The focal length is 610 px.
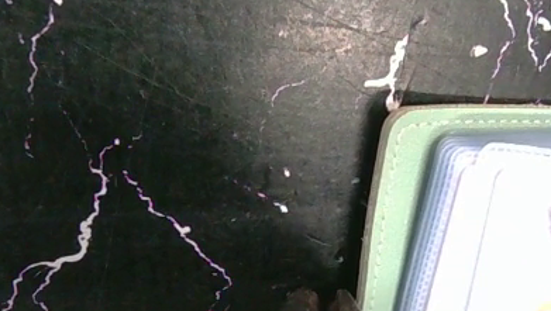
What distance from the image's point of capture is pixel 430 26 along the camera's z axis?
4.82 inches

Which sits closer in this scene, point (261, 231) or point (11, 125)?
point (11, 125)

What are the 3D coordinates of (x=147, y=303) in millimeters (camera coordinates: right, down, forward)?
(-29, 33, 137)

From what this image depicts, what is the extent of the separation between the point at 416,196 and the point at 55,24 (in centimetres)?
7.7

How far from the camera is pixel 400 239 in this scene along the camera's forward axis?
0.440 feet

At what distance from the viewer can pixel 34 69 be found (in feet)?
0.363

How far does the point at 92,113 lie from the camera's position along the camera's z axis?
11.6 cm

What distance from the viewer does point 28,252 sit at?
0.125 metres

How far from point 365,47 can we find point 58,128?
0.196 ft

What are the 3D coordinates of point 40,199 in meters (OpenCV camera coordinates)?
(-0.045, 0.009, 0.121)

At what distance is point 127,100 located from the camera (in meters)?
0.116

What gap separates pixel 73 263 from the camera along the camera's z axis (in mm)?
128

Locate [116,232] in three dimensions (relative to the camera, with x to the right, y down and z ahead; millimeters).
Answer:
(-32, 16, 127)

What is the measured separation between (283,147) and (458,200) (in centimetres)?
3.9

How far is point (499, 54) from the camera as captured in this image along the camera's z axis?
128mm

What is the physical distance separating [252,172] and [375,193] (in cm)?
2.7

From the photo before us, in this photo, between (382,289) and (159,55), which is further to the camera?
(382,289)

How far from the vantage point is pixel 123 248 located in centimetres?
12.9

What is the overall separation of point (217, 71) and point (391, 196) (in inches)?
1.77

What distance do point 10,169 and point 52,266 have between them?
0.023 metres

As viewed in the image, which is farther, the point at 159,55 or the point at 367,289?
the point at 367,289
